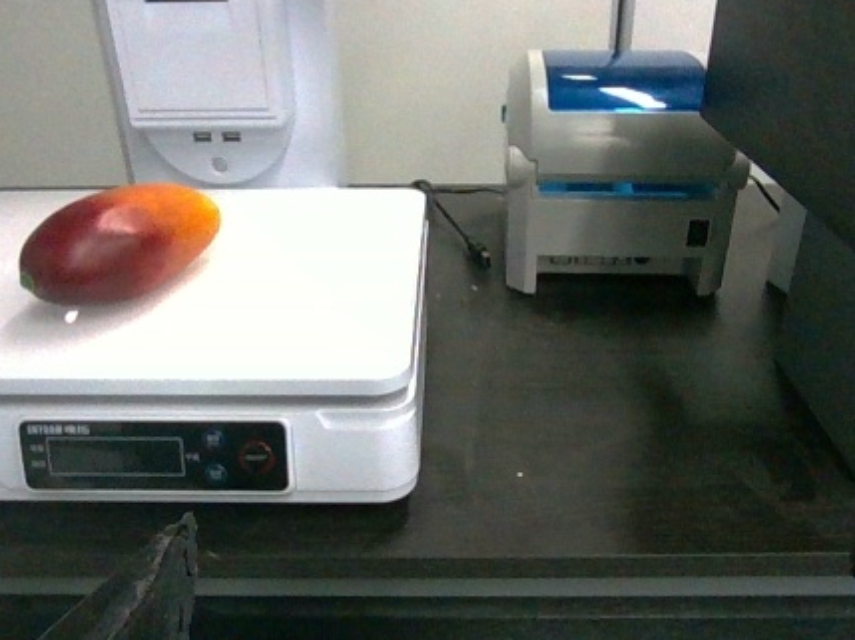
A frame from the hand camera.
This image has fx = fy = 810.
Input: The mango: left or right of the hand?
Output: left
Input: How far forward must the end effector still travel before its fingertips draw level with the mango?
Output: 32 cm
